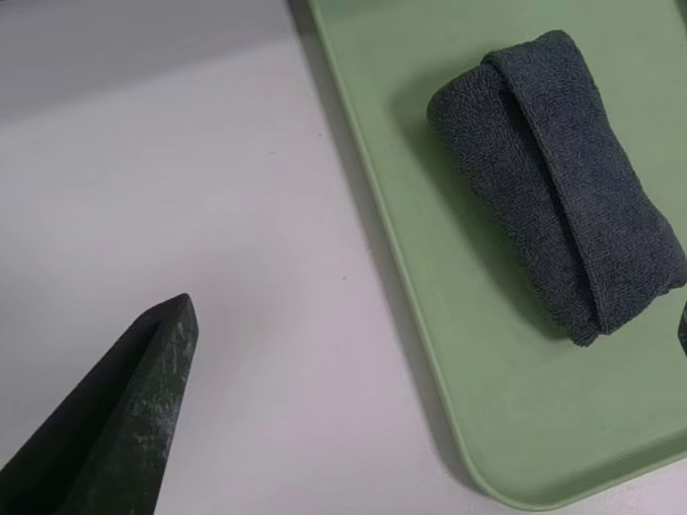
I'm wondering whether the towel is less wide than 0.079 m. (Y/N) Y.
Measure the towel for me, longest side. In metres, please. Round it. Approximately 0.11 m.
